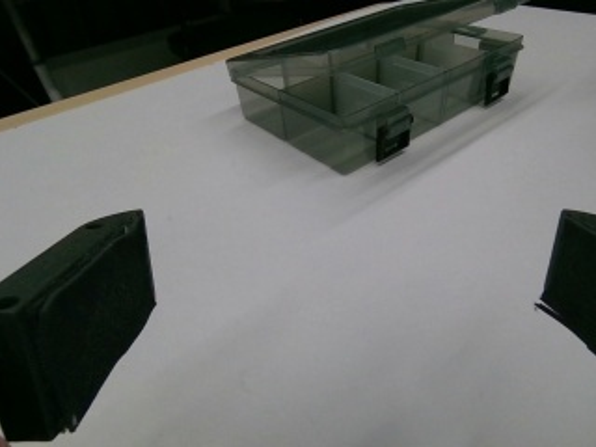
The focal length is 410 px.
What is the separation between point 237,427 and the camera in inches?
5.73

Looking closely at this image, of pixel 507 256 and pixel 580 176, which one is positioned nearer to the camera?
pixel 507 256

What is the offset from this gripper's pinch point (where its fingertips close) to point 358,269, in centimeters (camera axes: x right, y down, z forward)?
(1.4, 1.5, 8.5)

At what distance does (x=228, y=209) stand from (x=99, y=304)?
0.17m

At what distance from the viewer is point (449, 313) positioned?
17.1 centimetres

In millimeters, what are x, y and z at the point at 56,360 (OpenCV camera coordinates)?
(-37, 21, 63)

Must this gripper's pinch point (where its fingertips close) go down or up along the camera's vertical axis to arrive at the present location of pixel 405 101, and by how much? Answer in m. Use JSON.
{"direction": "up", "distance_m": 0.085}

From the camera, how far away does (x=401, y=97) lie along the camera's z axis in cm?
25.0

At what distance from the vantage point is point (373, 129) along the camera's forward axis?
0.813 feet

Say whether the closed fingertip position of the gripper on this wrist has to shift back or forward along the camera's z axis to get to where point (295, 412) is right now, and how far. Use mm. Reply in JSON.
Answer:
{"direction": "forward", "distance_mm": 34}

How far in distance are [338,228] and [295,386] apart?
0.09m

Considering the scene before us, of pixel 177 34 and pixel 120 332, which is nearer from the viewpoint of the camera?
pixel 120 332

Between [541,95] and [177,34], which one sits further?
[177,34]

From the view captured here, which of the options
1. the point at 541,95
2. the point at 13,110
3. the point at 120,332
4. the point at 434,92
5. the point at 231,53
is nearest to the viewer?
the point at 120,332

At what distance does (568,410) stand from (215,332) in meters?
0.14

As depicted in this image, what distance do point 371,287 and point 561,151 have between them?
0.570 ft

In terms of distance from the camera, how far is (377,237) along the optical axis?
21.3 cm

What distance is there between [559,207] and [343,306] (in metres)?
0.14

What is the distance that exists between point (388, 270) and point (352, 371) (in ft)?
0.18

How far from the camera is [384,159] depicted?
26.3 centimetres

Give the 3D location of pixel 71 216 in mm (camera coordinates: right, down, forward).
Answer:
(-140, -4, 258)

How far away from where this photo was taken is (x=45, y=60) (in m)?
1.44

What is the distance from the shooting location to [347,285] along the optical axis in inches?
7.48

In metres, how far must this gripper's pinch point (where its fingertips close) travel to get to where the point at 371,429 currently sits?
0.07

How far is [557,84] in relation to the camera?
33.2 centimetres

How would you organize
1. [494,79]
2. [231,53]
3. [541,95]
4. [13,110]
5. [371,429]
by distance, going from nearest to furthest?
[371,429], [494,79], [541,95], [231,53], [13,110]

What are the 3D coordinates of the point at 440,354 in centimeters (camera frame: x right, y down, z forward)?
(5.7, 5.2, 15.7)
